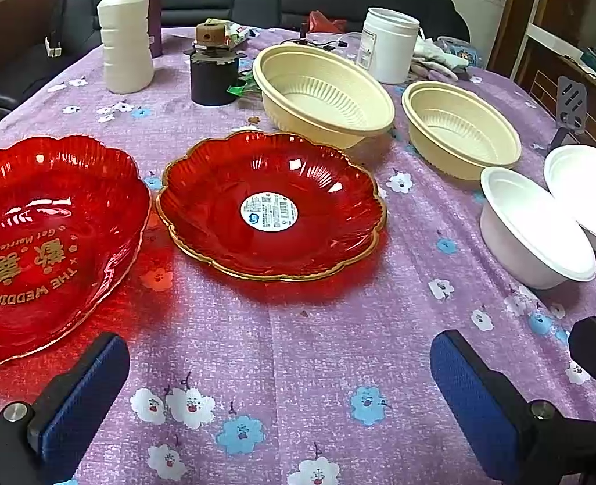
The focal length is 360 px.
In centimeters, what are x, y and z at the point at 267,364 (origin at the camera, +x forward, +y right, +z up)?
(19.3, -1.7, -6.8)

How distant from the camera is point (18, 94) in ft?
2.934

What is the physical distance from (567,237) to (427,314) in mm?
175

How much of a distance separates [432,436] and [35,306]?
255 mm

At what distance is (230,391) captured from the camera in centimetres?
17.8

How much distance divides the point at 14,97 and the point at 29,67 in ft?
0.792

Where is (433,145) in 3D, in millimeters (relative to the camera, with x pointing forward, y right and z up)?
(317, 131, 91)

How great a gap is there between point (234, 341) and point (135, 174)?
0.127m

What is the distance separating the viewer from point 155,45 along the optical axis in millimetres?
482

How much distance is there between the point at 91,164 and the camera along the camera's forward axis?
0.237 m

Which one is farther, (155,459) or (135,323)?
(135,323)

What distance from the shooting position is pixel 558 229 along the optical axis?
0.274 m

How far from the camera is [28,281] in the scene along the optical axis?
19.4 cm

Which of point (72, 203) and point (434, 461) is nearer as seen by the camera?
point (434, 461)

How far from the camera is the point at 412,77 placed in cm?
53.0

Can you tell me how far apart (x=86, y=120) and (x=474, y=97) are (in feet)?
1.515

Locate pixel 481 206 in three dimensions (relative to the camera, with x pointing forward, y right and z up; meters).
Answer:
(0.324, 0.184, 0.034)

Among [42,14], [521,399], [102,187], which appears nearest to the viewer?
[521,399]

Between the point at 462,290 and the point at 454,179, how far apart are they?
14.7 cm

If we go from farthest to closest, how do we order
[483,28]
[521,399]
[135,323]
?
[483,28]
[135,323]
[521,399]

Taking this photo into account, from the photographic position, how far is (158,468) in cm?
14.0

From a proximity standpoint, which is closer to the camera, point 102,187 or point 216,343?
point 216,343

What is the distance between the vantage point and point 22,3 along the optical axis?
92.6 centimetres
